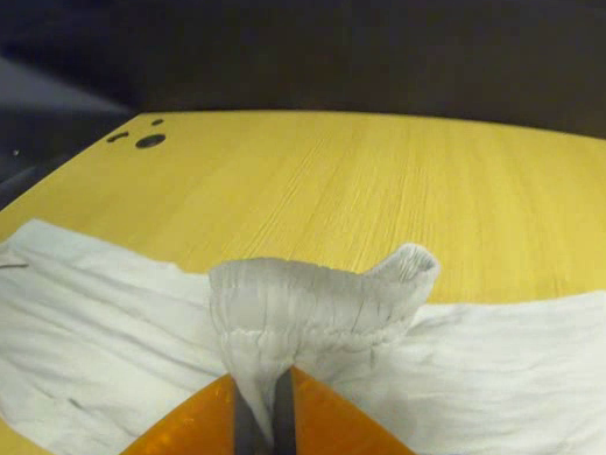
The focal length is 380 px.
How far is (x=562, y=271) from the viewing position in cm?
26.0

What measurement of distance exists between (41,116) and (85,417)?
708mm

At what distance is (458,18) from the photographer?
390mm

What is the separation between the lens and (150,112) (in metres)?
0.647

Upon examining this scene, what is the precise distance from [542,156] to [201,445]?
1.639 ft

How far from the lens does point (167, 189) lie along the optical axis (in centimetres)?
43.7

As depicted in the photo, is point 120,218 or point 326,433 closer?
point 326,433

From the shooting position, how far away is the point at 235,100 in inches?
23.29

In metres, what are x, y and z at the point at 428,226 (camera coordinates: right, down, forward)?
(0.115, 0.000, 0.329)

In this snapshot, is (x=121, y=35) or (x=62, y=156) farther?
(x=62, y=156)

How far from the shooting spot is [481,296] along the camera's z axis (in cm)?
25.7

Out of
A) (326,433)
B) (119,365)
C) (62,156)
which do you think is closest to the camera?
(326,433)

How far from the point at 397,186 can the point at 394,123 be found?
0.189 metres

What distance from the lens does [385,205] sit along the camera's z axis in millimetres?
362

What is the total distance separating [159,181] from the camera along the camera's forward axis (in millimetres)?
458

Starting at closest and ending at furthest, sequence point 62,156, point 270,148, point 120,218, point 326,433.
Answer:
point 326,433, point 120,218, point 270,148, point 62,156

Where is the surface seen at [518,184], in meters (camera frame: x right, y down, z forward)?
(0.242, -0.050, 0.365)

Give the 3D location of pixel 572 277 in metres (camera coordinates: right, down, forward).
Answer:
(0.230, 0.049, 0.253)

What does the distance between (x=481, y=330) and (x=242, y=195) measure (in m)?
0.288

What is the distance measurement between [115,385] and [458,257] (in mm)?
281

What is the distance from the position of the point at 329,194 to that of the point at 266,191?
70 mm

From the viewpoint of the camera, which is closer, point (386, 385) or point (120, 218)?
point (386, 385)

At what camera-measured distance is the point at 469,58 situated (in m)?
0.436
